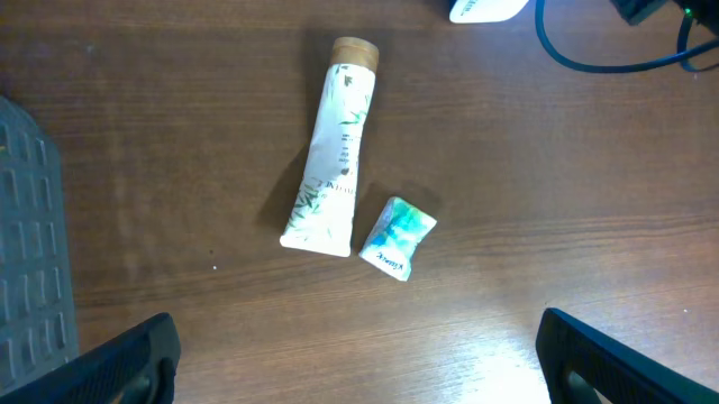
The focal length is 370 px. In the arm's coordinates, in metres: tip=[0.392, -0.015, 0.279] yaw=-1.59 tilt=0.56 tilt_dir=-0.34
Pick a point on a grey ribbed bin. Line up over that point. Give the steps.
Grey ribbed bin: pixel (38, 329)
Going straight down, the gripper lands at: (304, 255)
Offset right in the picture ≈ -0.190 m
Offset up in the picture ≈ -0.046 m
Picture right, in the arm's axes = (cos(yaw), sin(yaw)) = (cos(-1.59), sin(-1.59)) = (-0.019, -1.000)
Picture up, in the arm's axes = (-sin(yaw), cos(yaw)) = (1.000, -0.019)
Move = offset right × picture right + offset up × picture up = -0.190 × (-0.019, -1.000) + (-0.046) × (1.000, -0.019) = (-0.042, 0.191) m
Target = tip + move = (0.392, -0.015) + (-0.042, 0.191) = (0.350, 0.176) m
Length of the move = √((-0.042)² + 0.191²) = 0.196 m
Already lined up (within 0.02 m)? 0.196 ≥ 0.02, so no
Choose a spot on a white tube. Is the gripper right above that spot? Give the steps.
White tube: pixel (318, 231)
Going straight down, the gripper lands at: (304, 255)
Offset right in the picture ≈ 0.012 m
Offset up in the picture ≈ 0.024 m
Picture right, in the arm's axes = (cos(yaw), sin(yaw)) = (cos(-1.59), sin(-1.59)) = (-0.019, -1.000)
Picture up, in the arm's axes = (-sin(yaw), cos(yaw)) = (1.000, -0.019)
Move = offset right × picture right + offset up × picture up = 0.012 × (-0.019, -1.000) + 0.024 × (1.000, -0.019) = (0.024, -0.012) m
Target = tip + move = (0.392, -0.015) + (0.024, -0.012) = (0.416, -0.027) m
Length of the move = √(0.024² + (-0.012)²) = 0.027 m
Lined up (within 0.02 m)? 0.027 ≥ 0.02, so no
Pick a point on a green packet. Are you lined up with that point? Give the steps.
Green packet: pixel (402, 226)
Going straight down, the gripper lands at: (304, 255)
Offset right in the picture ≈ 0.094 m
Offset up in the picture ≈ 0.031 m
Picture right, in the arm's axes = (cos(yaw), sin(yaw)) = (cos(-1.59), sin(-1.59)) = (-0.019, -1.000)
Picture up, in the arm's axes = (-sin(yaw), cos(yaw)) = (1.000, -0.019)
Move = offset right × picture right + offset up × picture up = 0.094 × (-0.019, -1.000) + 0.031 × (1.000, -0.019) = (0.029, -0.095) m
Target = tip + move = (0.392, -0.015) + (0.029, -0.095) = (0.421, -0.110) m
Length of the move = √(0.029² + (-0.095)²) = 0.099 m
Lined up (within 0.02 m)? 0.099 ≥ 0.02, so no
